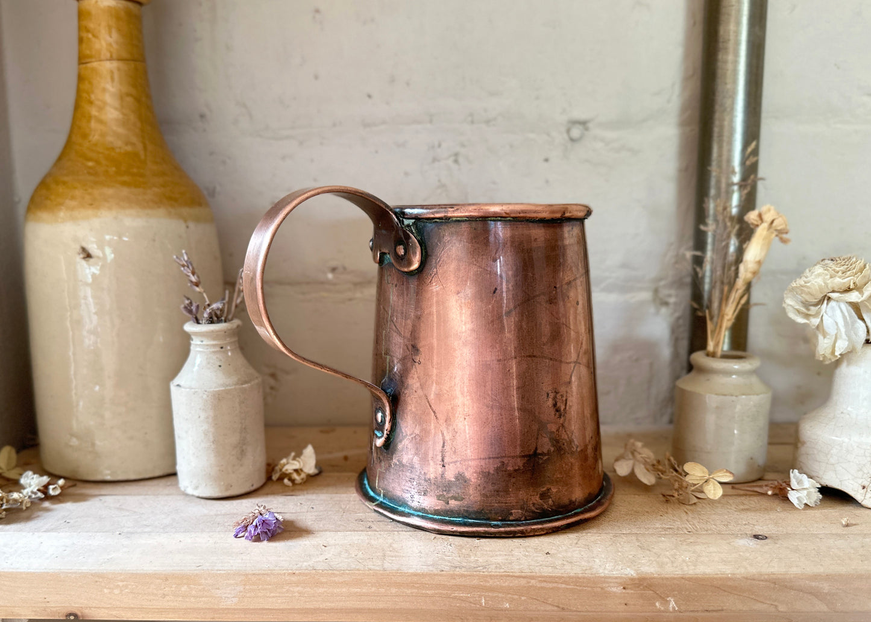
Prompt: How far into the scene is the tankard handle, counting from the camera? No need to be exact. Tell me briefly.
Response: Maybe 0.34m.

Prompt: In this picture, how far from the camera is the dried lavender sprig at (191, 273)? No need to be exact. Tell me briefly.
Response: I'd estimate 0.35m.

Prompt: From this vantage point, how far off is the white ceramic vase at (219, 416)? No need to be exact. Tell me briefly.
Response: 0.35m or so.

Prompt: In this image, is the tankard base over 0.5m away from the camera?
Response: no

